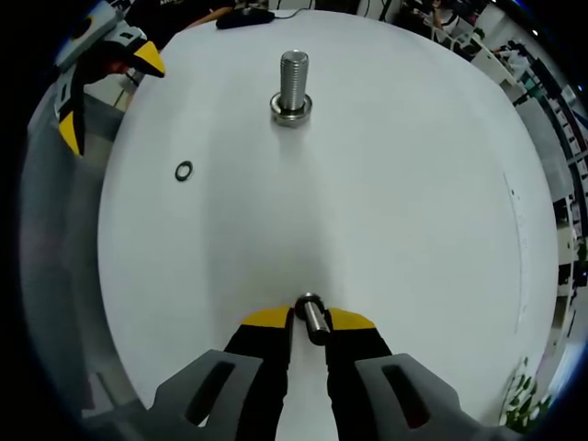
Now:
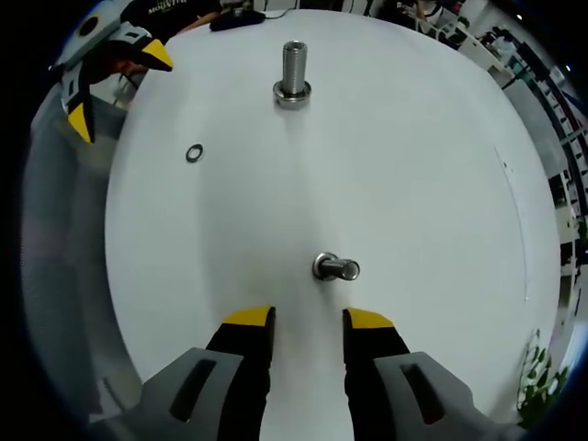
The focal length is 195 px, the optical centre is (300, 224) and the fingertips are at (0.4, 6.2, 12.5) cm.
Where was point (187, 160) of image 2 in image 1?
[176, 178]
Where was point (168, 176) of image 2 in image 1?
[160, 190]
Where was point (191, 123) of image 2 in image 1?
[185, 134]
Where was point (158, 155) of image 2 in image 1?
[149, 167]
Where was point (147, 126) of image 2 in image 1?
[142, 132]
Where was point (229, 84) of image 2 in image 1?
[226, 92]
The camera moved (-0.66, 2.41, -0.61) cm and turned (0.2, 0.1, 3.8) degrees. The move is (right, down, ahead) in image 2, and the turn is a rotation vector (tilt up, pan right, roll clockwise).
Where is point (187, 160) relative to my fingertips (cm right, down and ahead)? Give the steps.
Same point in image 1: (176, 178)
Lens distortion: too large to triangulate
Depth by eye ≈ 14.8 cm
Right of the camera ≈ -10.2 cm
Down from the camera ≈ -5.7 cm
Offset = (right, down, depth) - fingertips = (-10.2, -5.7, 14.8) - (0.4, 6.2, 12.5) = (-10.6, -11.9, 2.3) cm
Would the fingertips close on that exact spot? no
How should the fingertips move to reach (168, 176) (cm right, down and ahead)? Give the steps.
Same point in image 1: (160, 190)
Lens distortion: too large to triangulate
Depth by eye ≈ 14.4 cm
Right of the camera ≈ -12.0 cm
Down from the camera ≈ -4.3 cm
Offset = (right, down, depth) - fingertips = (-12.0, -4.3, 14.4) - (0.4, 6.2, 12.5) = (-12.4, -10.5, 1.9) cm
Would the fingertips close on that exact spot? no
